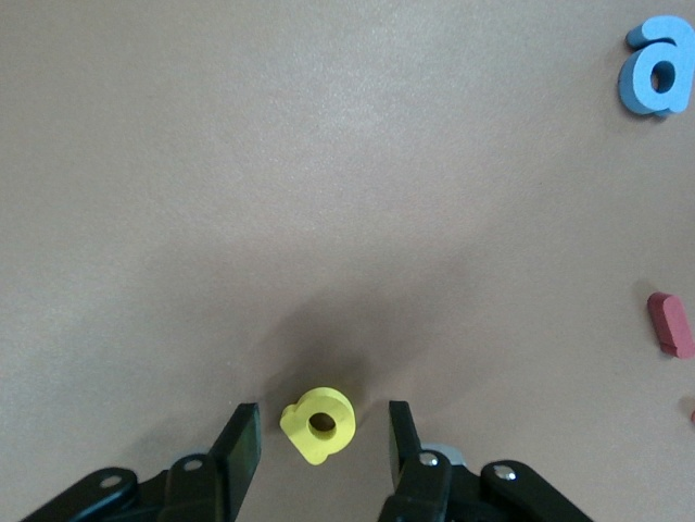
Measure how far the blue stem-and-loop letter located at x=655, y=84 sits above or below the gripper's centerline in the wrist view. 0.13 m up.
